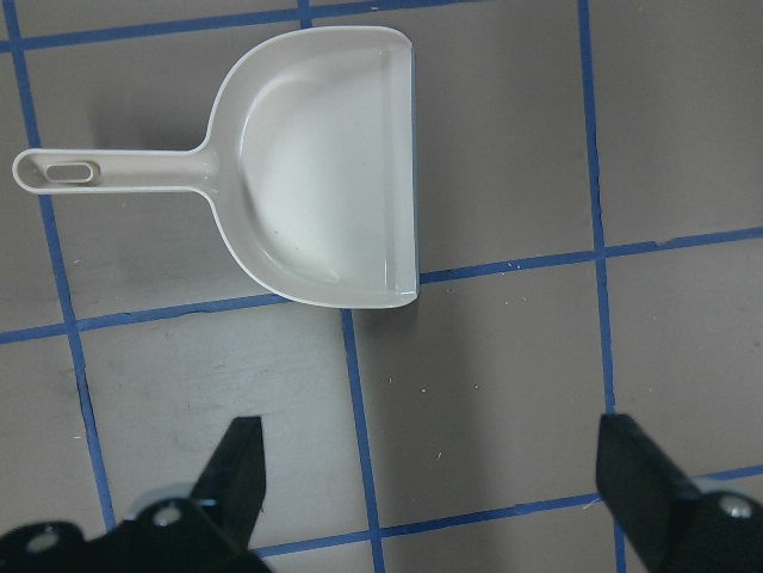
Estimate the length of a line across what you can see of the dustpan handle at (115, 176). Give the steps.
Actual size ≈ 2.9 cm
Endpoints: (115, 151), (115, 191)
Apparent size = 191 - 151 = 40 px
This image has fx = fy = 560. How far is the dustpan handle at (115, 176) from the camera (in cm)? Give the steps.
Depth = focal length · actual size / apparent size = 560 · 2.9 / 40 = 40.6 cm
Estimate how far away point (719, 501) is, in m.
0.098
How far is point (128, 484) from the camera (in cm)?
51.1
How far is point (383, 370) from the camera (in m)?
0.517
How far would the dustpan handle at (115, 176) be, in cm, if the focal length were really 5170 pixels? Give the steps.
Depth = focal length · actual size / apparent size = 5170 · 2.9 / 40 = 374.8 cm
